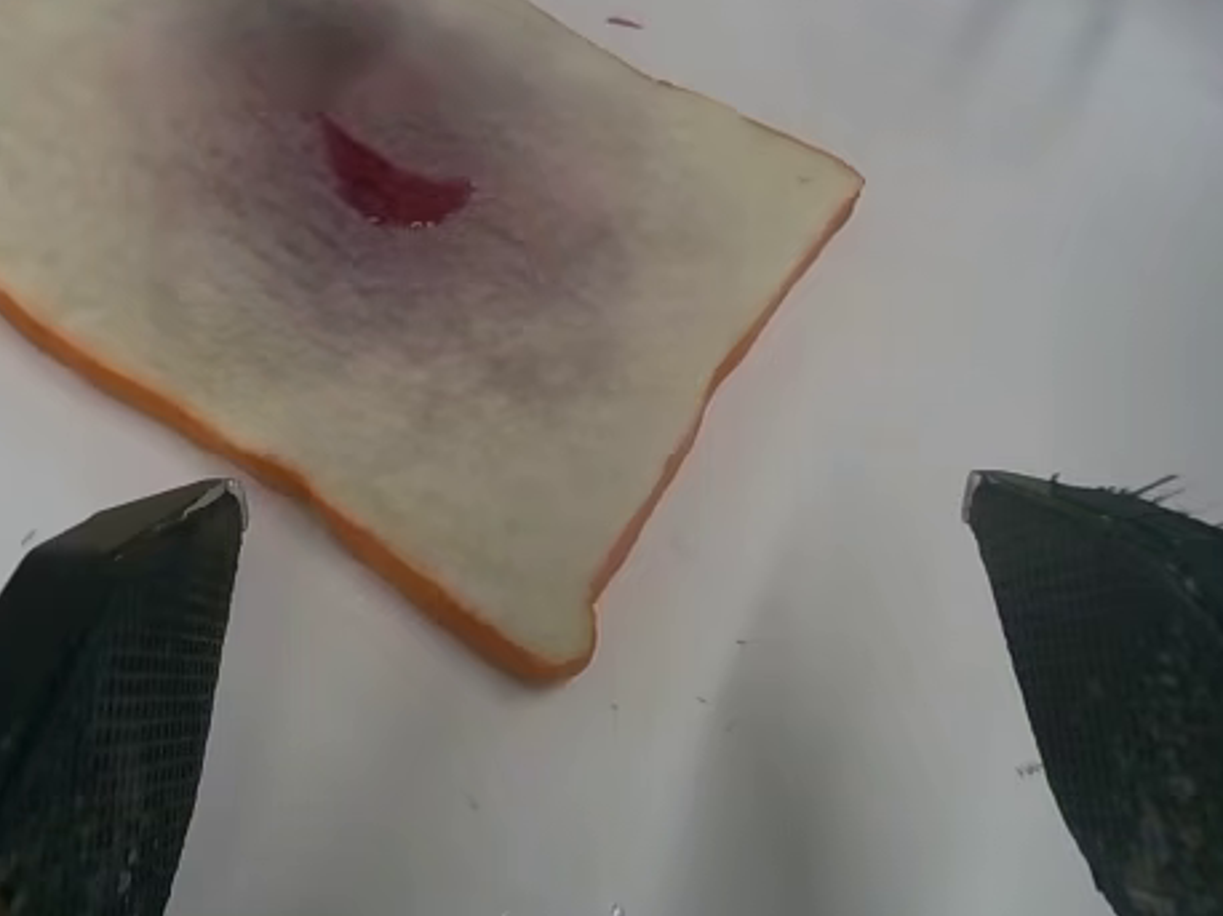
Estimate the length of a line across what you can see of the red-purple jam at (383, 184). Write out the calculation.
Real size ≈ 2.2 cm
Edges: (327, 158), (453, 216)
Size in the image = sqrt((453 - 327)^2 + (216 - 158)^2) = 139 px
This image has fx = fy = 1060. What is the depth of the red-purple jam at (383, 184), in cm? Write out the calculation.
Distance = focal length * real size / size in the image = 1060 * 2.2 / 139 = 16.8 cm
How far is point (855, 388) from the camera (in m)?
0.168
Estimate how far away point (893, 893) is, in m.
0.125
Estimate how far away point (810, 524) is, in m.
0.152
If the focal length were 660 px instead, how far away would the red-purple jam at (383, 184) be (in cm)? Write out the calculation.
Distance = focal length * real size / size in the image = 660 * 2.2 / 139 = 10.4 cm
